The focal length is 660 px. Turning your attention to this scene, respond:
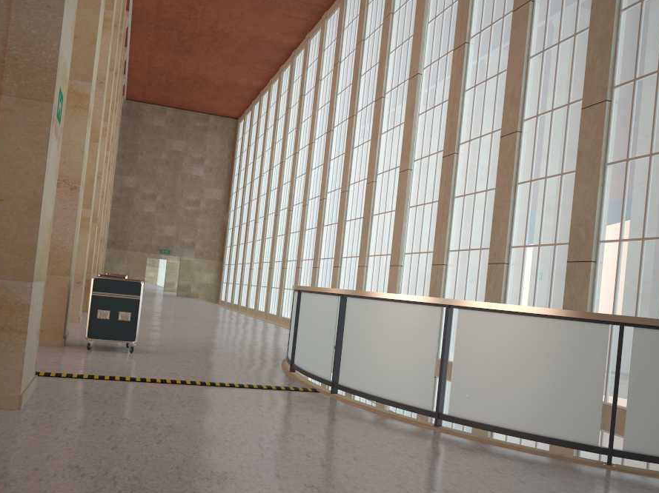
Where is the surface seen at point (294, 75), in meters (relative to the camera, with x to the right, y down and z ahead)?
(-2.28, -11.10, 43.23)

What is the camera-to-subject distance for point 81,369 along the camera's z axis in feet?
35.1

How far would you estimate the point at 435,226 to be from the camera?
21636 mm

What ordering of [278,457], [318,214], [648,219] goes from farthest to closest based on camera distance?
[318,214], [648,219], [278,457]

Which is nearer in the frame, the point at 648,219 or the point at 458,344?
the point at 458,344

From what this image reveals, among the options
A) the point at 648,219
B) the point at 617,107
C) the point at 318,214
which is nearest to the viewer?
the point at 648,219

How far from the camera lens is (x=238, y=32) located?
41.4 meters

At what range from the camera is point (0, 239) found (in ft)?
23.9

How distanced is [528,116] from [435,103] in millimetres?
5819

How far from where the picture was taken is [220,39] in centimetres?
4294

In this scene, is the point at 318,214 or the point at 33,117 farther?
the point at 318,214

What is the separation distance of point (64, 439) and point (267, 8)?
114 ft

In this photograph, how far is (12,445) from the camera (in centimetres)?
581

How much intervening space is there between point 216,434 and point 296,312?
6.12 metres

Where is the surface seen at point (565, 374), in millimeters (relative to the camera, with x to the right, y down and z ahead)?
(2855, 1556, 7938)

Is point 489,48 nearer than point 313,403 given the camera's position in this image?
No

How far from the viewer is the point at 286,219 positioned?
40.8 m

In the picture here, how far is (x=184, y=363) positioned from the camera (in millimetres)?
12779

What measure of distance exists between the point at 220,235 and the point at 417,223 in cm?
4132

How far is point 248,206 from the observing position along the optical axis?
52570 mm

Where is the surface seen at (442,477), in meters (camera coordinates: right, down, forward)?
(1.10, 2.25, 6.31)

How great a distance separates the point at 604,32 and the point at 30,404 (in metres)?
13.7

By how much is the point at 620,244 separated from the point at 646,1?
200 inches
